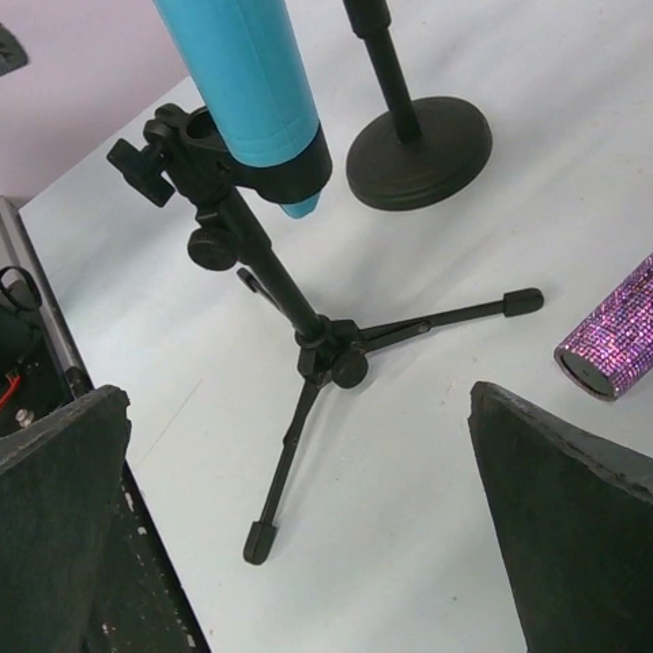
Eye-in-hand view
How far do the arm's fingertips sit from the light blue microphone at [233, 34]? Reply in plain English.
Distance is 95 mm.
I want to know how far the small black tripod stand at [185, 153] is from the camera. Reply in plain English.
The small black tripod stand at [185, 153] sits about 220 mm away.
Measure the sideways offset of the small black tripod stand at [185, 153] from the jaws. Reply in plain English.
Estimate: 43 mm left.
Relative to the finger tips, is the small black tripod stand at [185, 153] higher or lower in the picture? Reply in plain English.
The small black tripod stand at [185, 153] is higher in the picture.
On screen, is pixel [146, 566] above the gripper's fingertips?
No.
